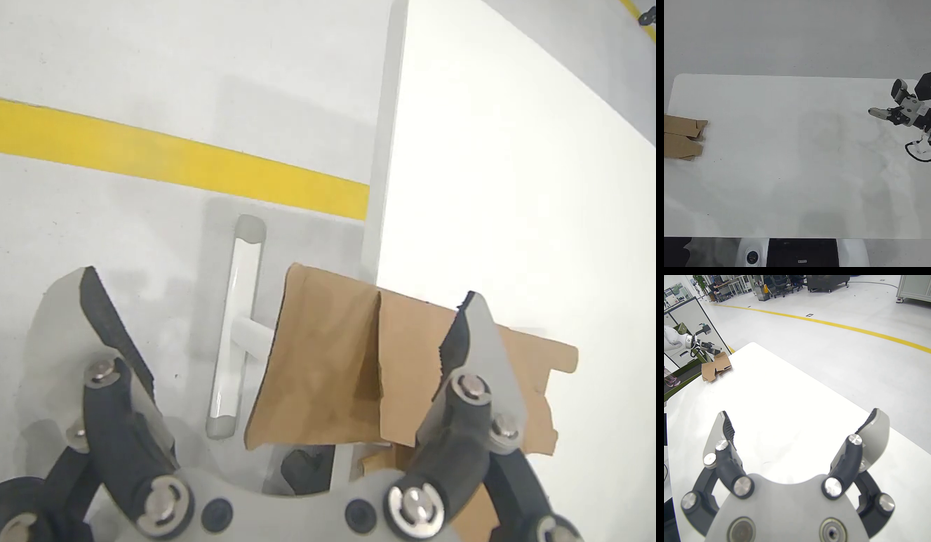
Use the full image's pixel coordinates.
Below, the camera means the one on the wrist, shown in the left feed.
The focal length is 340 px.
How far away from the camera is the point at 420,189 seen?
0.172 meters

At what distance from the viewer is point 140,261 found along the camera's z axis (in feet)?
2.156

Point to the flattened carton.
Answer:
(322, 367)

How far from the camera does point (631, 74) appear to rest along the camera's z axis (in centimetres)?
184.8

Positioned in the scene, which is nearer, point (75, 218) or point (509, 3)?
point (75, 218)

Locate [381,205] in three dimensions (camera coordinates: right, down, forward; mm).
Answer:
(27, -33, 173)

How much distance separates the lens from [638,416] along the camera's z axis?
38.2 centimetres

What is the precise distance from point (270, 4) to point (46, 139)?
1.956 ft

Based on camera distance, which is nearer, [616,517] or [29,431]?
[616,517]

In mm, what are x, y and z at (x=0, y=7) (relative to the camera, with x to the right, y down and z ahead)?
(-598, -489, 514)

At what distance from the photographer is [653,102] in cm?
201.8

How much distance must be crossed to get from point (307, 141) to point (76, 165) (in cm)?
51.8

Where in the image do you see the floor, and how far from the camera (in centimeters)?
[76,9], 58.1 centimeters

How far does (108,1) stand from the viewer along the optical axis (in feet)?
1.998

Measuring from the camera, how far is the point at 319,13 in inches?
33.87

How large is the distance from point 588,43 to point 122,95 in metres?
2.012

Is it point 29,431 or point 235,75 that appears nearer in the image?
point 29,431

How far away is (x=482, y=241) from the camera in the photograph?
199mm

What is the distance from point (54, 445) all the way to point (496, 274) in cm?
80.5
